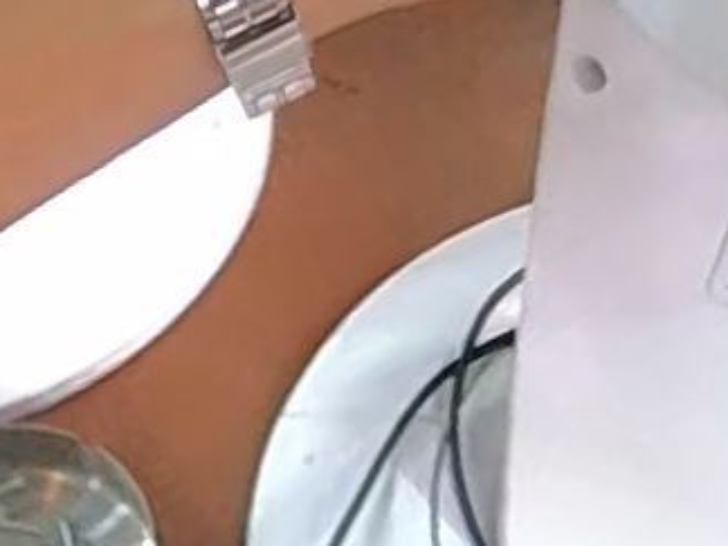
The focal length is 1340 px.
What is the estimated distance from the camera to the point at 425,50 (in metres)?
0.660

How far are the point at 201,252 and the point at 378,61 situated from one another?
5.83 inches

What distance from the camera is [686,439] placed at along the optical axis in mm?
371

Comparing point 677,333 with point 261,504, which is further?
point 261,504

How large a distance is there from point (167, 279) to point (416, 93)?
16.9 cm

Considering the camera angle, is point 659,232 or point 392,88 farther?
point 392,88

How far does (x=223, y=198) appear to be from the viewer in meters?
0.592

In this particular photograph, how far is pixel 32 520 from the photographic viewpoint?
52.2 centimetres

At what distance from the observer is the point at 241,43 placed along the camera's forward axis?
260mm

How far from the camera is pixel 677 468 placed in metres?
0.383

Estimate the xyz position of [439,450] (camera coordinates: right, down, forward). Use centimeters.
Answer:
(2.8, 6.5, 48.6)

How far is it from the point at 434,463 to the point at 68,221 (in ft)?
0.593

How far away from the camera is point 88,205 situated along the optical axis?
546 millimetres

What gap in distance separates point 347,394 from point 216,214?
0.113m

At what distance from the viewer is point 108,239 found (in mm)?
551

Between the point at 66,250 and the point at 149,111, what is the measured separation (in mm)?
290

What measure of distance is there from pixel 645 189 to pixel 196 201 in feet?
1.004

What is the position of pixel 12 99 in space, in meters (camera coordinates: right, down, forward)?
(-0.064, -0.032, 0.249)

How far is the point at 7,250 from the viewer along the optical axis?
0.541m

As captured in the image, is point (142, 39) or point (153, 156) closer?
point (142, 39)

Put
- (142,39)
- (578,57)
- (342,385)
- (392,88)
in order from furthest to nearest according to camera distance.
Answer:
(392,88) > (342,385) > (578,57) > (142,39)

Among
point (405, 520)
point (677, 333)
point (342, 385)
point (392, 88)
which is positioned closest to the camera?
point (677, 333)

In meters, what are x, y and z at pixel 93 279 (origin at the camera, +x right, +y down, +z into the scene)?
(-0.111, 0.003, 0.549)
